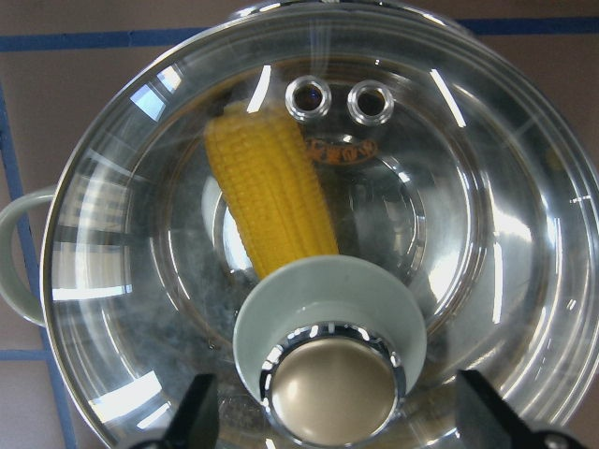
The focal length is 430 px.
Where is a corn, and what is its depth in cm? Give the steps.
Position in the image: (267, 196)
Opposite edges: (226, 202), (314, 169)
Size in pixels = √((314 − 226)² + (202 − 169)²) = 94 px
Real size ≈ 4.9 cm
Depth = focal length × real size ÷ size in pixels = 430 × 4.9 ÷ 94 = 22.4 cm
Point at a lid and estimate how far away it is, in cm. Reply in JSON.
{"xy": [468, 234], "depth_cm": 25.9}
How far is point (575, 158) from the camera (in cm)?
17.0
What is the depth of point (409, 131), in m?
0.238
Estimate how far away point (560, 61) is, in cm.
28.4
